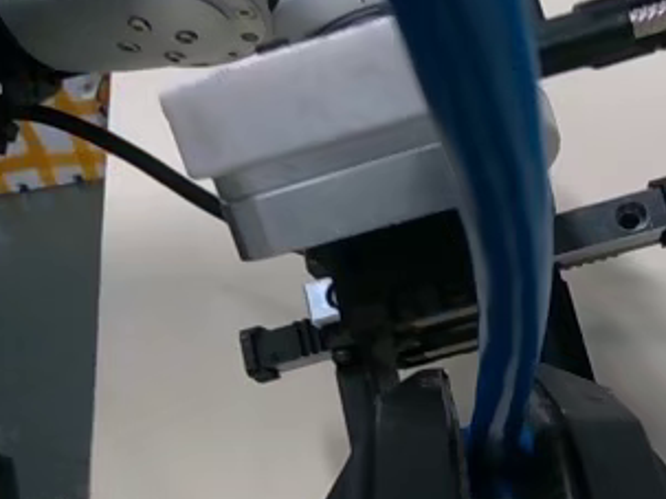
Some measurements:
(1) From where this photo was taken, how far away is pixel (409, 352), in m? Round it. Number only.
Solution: 0.18
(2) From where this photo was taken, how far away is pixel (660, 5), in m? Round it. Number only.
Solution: 0.13
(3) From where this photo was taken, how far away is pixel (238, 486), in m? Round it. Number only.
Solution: 0.24
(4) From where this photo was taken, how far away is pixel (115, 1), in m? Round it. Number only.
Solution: 0.22
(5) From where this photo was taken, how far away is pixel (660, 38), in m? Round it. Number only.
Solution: 0.14
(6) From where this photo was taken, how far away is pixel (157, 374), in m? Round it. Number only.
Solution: 0.29
